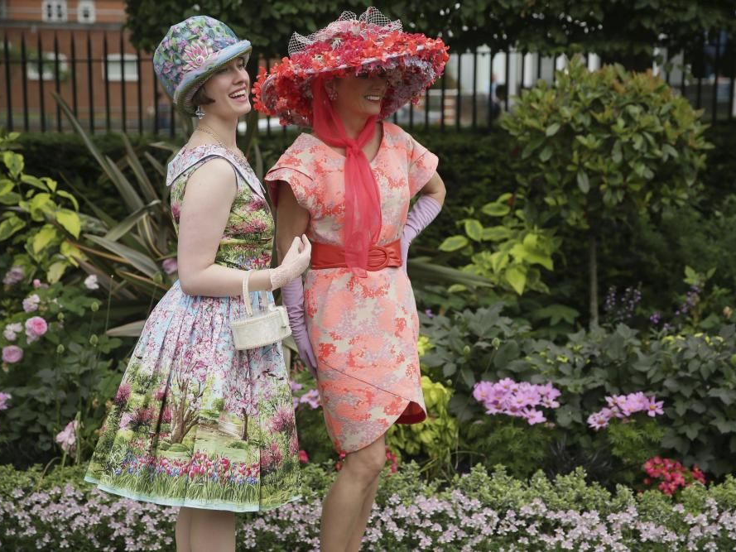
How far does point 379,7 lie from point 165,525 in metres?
3.70

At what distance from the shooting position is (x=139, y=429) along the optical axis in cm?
263

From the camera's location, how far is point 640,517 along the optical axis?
3.64 m

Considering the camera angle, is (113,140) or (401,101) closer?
(401,101)

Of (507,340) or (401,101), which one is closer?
(401,101)

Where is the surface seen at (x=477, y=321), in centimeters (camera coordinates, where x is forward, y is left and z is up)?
(447, -48, -20)

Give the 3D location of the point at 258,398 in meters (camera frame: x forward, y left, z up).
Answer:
(2.68, 0.29, -0.32)

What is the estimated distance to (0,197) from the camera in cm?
542

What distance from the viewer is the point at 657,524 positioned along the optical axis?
3581 mm

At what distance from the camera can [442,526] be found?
361 centimetres

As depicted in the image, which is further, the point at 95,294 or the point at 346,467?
the point at 95,294

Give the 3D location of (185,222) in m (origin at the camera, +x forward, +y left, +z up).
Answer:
(2.56, 0.46, 0.13)

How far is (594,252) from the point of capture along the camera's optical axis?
5.51 metres

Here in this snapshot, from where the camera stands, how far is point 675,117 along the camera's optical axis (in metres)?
5.05

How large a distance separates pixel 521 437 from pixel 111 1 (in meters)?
40.1

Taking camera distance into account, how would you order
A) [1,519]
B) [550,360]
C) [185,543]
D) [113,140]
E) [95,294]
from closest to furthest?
[185,543] < [1,519] < [550,360] < [95,294] < [113,140]

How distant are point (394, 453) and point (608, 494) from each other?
2.86 feet

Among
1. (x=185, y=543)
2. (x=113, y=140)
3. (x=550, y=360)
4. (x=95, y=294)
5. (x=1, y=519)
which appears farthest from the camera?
(x=113, y=140)

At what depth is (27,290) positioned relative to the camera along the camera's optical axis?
527 centimetres

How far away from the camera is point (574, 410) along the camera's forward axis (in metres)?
4.13

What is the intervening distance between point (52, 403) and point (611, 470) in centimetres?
234

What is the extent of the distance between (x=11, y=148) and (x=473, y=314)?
2.99 meters

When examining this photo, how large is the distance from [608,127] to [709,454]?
179 cm
